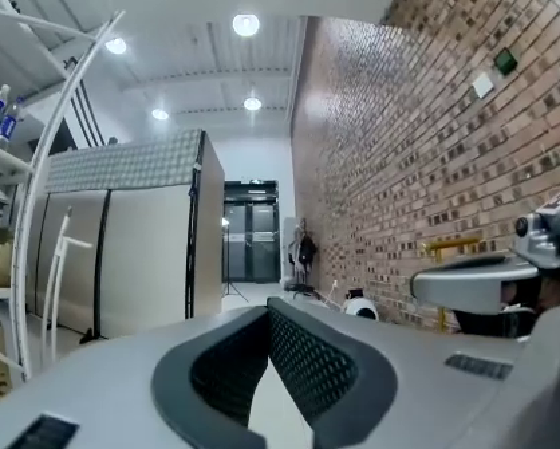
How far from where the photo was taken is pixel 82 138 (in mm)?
2544

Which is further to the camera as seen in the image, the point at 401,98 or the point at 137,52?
the point at 137,52

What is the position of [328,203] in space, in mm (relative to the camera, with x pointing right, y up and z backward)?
(725, 310, -2942)

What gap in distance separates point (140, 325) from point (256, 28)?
472.9 cm

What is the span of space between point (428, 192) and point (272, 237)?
5073 millimetres

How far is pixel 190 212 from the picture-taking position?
4.539 feet

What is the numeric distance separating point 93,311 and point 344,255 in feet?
8.58

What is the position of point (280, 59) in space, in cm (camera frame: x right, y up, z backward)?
(8.4, 439.2, -437.7)

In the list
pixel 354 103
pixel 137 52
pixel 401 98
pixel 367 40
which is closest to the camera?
pixel 401 98

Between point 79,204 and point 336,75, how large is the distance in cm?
325.7

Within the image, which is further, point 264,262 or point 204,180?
point 264,262

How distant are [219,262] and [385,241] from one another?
5.163 feet

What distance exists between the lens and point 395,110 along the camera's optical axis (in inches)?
48.57

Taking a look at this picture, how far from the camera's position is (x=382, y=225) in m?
1.60

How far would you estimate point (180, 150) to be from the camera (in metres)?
1.44

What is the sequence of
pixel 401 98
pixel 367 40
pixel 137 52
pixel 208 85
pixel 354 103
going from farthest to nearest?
pixel 208 85
pixel 137 52
pixel 354 103
pixel 367 40
pixel 401 98

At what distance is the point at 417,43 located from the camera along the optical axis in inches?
32.86

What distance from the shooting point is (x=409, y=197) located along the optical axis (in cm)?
124.2

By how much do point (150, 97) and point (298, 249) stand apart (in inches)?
246.91

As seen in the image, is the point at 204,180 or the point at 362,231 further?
the point at 362,231

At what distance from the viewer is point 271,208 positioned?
6092mm

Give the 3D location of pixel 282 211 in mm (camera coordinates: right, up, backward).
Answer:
(63, 396, -5981)

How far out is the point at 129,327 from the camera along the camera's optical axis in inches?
49.31
